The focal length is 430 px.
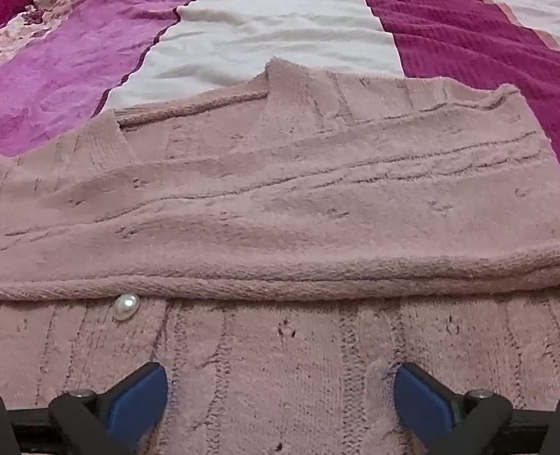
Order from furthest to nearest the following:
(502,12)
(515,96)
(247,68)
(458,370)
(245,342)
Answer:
(502,12)
(247,68)
(515,96)
(245,342)
(458,370)

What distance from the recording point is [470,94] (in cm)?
28.4

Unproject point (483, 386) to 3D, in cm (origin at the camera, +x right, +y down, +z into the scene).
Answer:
(7.3, 5.5, 13.5)

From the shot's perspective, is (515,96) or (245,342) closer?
(245,342)

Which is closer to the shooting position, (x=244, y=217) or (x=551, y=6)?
(x=244, y=217)

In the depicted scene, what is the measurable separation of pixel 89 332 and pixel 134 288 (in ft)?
0.097

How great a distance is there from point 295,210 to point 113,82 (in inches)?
14.16

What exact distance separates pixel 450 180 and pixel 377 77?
5.56 inches

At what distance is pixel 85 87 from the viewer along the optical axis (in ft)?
1.533

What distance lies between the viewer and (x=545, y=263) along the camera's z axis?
15.2 centimetres

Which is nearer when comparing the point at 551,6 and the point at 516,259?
the point at 516,259

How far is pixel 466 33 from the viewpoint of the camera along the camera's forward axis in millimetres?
385

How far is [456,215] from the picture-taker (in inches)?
7.57

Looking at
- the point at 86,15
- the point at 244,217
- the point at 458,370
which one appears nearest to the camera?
the point at 458,370

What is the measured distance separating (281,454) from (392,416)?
0.040 metres

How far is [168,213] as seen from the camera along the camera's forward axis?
207 millimetres

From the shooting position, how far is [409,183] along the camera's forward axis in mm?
212

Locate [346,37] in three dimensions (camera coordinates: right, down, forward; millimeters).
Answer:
(68, -199, 416)

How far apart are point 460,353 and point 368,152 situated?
0.132m

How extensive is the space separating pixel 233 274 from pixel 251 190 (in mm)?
69

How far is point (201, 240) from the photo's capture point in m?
0.194

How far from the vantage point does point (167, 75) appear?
41.8cm

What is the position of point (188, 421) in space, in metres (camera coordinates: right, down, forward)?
(-0.033, 0.068, 0.140)
